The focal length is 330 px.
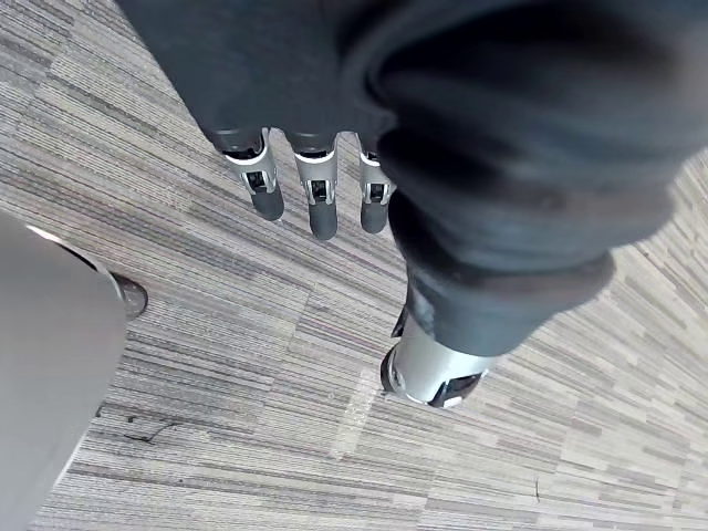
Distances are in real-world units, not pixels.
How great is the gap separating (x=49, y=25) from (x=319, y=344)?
584 millimetres

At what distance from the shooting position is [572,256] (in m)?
0.066

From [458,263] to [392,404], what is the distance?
0.683m

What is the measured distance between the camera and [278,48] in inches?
2.47

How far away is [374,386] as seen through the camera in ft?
2.210

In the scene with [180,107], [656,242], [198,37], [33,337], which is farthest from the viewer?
[656,242]

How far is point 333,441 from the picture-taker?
645 millimetres

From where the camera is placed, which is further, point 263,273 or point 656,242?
point 656,242

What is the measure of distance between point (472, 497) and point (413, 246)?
3.186ft

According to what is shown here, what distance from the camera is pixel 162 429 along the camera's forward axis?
20.33 inches

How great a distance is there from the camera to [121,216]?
1.515 ft

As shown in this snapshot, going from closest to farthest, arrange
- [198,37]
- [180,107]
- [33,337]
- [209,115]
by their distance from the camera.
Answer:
[198,37] < [209,115] < [33,337] < [180,107]

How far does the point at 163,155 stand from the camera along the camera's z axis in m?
0.477

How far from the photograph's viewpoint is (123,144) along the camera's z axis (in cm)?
45.6

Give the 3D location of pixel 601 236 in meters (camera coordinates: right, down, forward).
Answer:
(0.044, -0.008, 0.062)

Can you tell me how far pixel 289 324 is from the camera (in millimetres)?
582

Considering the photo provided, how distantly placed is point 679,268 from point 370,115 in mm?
1753

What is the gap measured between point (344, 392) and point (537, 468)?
685mm

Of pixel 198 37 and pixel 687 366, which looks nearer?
pixel 198 37

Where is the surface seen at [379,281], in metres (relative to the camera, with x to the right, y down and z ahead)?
(0.028, 0.010, 0.650)

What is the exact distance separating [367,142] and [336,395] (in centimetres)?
59.5

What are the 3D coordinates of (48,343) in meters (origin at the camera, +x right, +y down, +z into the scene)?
(-0.157, 0.033, 0.162)

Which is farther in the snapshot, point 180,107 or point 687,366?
point 687,366
